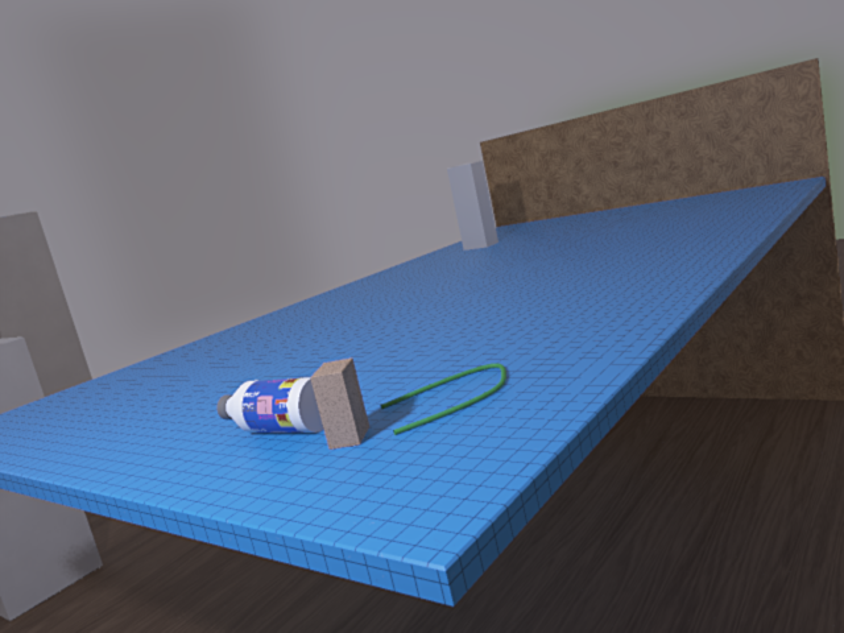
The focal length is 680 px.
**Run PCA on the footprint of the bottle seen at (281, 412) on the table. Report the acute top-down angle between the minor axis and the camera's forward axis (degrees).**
29

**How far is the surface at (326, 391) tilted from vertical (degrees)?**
0

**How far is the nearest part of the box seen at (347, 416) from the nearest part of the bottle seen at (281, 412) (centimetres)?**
3

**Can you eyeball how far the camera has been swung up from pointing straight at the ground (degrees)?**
79

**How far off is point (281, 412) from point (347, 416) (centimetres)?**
10

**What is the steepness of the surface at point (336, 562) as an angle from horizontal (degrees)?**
90

